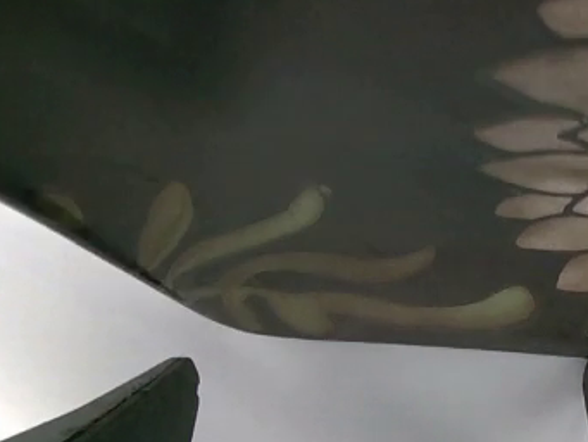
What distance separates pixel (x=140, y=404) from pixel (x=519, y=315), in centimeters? Roughly 7.9 centimeters.
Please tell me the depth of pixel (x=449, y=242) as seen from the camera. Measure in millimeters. Roughly 119 millimeters.
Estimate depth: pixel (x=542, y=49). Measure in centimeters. Roughly 7.2 centimeters.
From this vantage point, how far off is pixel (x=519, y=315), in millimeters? Roughly 143 millimeters.
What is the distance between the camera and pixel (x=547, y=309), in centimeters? Roughly 14.0 centimeters.
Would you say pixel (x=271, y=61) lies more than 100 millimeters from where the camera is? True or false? False.
